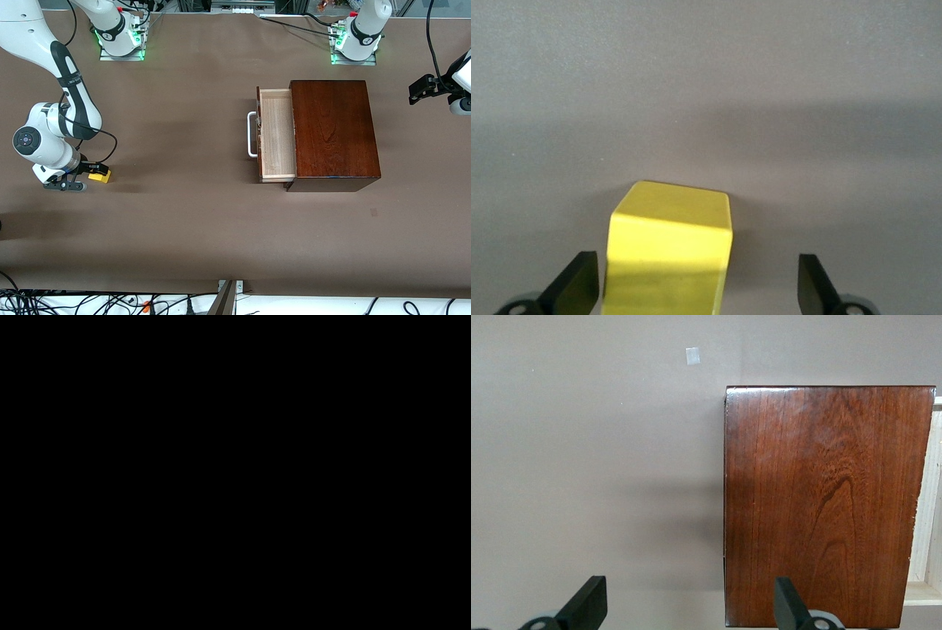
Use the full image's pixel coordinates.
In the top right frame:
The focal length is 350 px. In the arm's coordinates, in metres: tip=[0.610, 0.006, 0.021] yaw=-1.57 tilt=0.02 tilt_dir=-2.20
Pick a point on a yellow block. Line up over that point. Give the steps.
Yellow block: at (670, 264)
Spot straight below the gripper: (701, 262)
Offset right in the picture ≈ -0.012 m
Offset up in the picture ≈ 0.009 m
Picture right, in the arm's axes = (cos(yaw), sin(yaw)) = (cos(-1.57), sin(-1.57)) = (0.001, -1.000)
Picture up, in the arm's axes = (-sin(yaw), cos(yaw)) = (1.000, 0.001)
Move = offset right · picture right + offset up · picture up = -0.012 · (0.001, -1.000) + 0.009 · (1.000, 0.001) = (0.009, 0.012) m
New position = tip + move = (0.610, 0.006) + (0.009, 0.012) = (0.619, 0.018) m
Distance to move = √(0.009² + 0.012²) = 0.015 m
Lined up before the move (within 0.02 m)? 0.015 < 0.02, so yes
